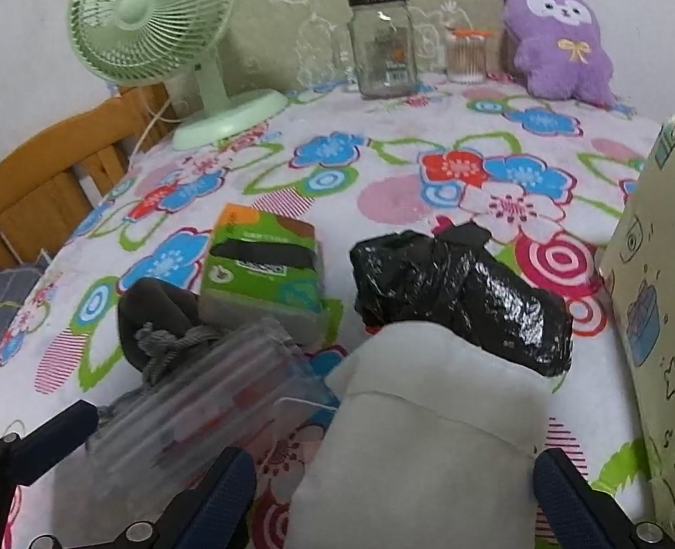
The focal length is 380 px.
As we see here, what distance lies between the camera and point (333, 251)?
0.226 meters

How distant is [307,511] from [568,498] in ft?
0.225

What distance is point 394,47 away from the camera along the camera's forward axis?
0.399m

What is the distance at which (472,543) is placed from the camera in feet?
0.255

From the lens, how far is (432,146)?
312mm

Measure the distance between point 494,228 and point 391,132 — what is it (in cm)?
18.1

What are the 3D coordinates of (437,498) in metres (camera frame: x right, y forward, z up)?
(0.026, 0.087, -0.059)

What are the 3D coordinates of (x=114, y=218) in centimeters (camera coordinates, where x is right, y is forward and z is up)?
(-24.6, 37.1, 7.2)

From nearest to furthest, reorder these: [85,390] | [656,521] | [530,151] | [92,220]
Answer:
[656,521]
[85,390]
[530,151]
[92,220]

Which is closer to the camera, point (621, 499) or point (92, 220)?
point (621, 499)

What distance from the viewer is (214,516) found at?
78 mm

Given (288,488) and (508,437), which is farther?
(288,488)

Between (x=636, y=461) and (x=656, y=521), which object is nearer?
(x=656, y=521)

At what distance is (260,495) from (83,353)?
0.175m

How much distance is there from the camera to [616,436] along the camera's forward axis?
0.109 metres

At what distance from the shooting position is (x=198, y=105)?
1.989ft

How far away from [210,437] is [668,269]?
174mm

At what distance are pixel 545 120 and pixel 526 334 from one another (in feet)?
1.033

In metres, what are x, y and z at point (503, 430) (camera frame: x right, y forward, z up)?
(0.050, 0.102, -0.047)

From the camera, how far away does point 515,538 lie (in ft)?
0.257

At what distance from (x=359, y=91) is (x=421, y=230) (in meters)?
0.312

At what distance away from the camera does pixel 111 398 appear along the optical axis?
0.599 ft

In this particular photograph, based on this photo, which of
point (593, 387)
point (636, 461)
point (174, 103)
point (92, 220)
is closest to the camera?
point (636, 461)
